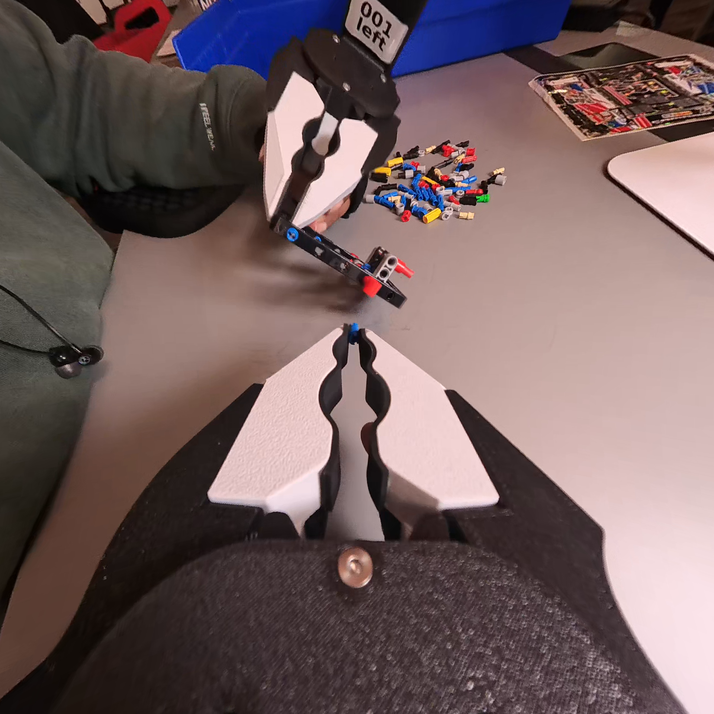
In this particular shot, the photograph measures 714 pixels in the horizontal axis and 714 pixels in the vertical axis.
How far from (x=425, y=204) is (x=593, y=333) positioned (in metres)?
0.17

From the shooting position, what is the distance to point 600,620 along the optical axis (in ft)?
0.15

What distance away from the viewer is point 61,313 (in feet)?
0.67

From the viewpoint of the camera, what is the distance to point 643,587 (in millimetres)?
127

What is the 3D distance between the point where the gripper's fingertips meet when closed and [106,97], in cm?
34.9

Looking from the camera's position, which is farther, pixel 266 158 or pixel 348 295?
pixel 348 295

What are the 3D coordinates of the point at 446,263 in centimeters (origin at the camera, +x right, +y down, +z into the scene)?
(7.2, -7.6, 24.3)

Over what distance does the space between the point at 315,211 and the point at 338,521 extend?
17.6 centimetres

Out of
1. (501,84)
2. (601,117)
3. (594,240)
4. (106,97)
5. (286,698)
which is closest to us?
(286,698)

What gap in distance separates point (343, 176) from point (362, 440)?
16.3 cm

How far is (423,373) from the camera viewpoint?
10.1 cm

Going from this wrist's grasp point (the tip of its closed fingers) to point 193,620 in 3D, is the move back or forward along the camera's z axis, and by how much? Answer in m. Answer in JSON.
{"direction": "back", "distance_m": 0.109}

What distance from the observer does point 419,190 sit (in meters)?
0.29

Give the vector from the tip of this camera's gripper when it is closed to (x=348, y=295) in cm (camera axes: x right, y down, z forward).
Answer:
(-0.7, -3.4, 8.5)

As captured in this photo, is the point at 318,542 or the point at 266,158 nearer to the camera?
the point at 318,542

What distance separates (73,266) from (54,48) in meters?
0.20

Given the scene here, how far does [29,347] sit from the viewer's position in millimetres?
179

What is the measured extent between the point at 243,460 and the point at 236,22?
72.0 centimetres

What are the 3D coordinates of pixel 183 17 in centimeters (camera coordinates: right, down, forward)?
(-43.1, -84.1, 74.2)

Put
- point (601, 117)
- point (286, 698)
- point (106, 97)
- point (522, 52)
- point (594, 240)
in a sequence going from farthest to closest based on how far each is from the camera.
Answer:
point (522, 52), point (601, 117), point (106, 97), point (594, 240), point (286, 698)

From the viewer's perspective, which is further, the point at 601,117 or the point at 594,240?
the point at 601,117

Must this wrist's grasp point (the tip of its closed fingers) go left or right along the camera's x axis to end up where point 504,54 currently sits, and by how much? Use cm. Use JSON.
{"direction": "right", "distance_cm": 22.7}

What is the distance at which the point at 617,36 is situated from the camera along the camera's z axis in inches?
17.36

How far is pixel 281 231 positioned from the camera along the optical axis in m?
0.16

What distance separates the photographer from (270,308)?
0.795 ft

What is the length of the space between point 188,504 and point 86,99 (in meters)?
0.40

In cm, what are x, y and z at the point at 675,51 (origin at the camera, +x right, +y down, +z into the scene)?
(41.5, -39.9, 39.1)
